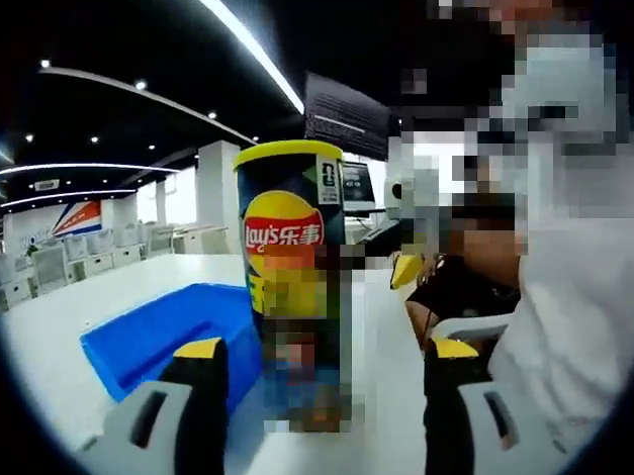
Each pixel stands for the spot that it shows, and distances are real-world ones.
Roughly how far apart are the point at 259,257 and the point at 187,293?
261mm

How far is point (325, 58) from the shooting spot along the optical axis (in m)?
1.939

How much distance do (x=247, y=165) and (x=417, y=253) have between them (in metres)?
0.190

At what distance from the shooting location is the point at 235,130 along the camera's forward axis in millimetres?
3785

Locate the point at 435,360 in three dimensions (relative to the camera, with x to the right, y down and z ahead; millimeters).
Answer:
(54, 57, 76)

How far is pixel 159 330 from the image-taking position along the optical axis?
0.212 meters

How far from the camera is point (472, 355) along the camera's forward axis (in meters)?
0.068

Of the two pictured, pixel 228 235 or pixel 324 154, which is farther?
pixel 228 235

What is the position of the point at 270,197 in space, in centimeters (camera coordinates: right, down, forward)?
(-2.2, -1.9, 9.8)

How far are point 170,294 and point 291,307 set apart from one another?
25.0cm

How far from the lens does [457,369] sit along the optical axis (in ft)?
0.204

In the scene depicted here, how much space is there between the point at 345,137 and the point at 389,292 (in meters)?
0.766

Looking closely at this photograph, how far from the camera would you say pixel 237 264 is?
0.737 m

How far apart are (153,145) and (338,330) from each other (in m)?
5.213

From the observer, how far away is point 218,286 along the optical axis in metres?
0.286

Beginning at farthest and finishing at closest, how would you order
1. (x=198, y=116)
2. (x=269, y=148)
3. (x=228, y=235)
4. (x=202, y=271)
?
(x=228, y=235) → (x=198, y=116) → (x=202, y=271) → (x=269, y=148)

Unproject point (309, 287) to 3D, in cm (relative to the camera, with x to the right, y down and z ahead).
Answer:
(-0.4, 2.5, 10.5)

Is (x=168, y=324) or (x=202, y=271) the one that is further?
(x=202, y=271)

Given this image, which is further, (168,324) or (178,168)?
(178,168)

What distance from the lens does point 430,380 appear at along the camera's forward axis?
2.65 inches

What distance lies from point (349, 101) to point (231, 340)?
42.62 inches

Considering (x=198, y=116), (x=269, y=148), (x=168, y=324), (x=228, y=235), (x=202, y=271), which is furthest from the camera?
(x=228, y=235)

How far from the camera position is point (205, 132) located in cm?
363.1
